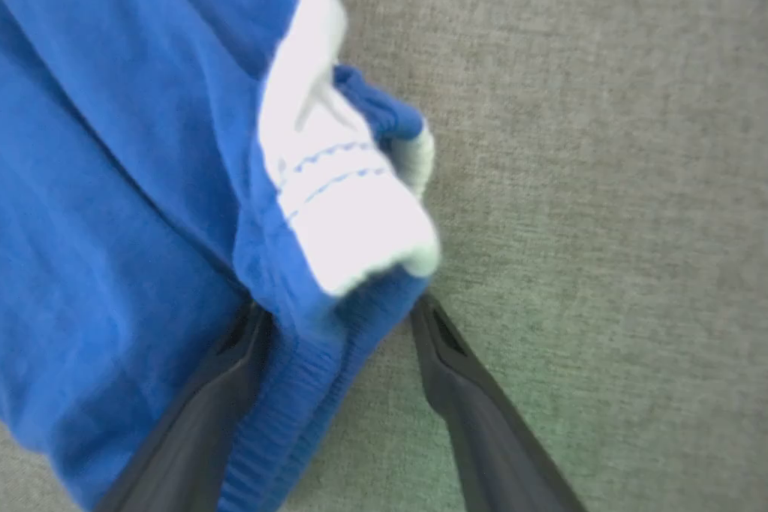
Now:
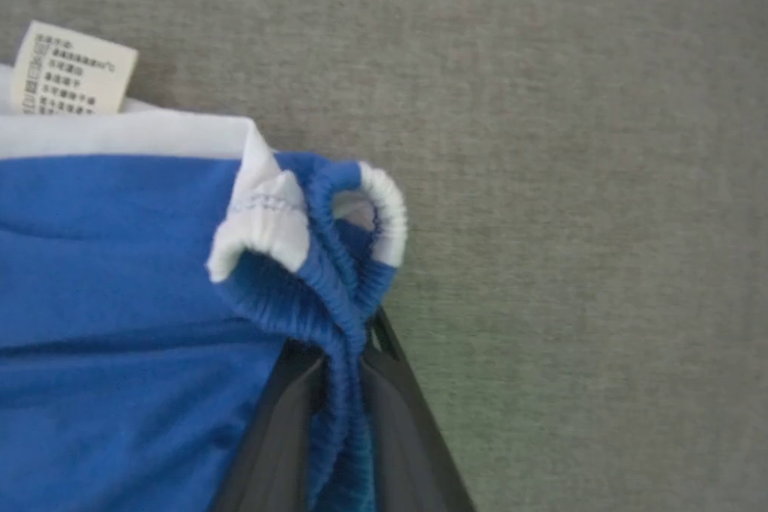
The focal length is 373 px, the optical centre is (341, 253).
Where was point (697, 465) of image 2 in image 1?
out of view
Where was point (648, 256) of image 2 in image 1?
out of view
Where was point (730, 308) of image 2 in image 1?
out of view
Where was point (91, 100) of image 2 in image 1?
out of view
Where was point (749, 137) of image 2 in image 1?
out of view
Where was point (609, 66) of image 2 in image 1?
out of view
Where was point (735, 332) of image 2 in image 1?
out of view
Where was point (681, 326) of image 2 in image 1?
out of view
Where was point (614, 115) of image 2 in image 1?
out of view
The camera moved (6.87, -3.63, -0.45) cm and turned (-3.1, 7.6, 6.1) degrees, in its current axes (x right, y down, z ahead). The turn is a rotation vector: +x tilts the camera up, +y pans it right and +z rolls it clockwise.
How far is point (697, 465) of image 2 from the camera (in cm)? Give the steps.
Same point in image 1: out of view, so can't triangulate
Depth by eye ≈ 11.6 cm
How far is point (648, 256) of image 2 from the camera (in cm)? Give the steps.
Same point in image 1: out of view, so can't triangulate
Depth by eye ≈ 11.0 cm
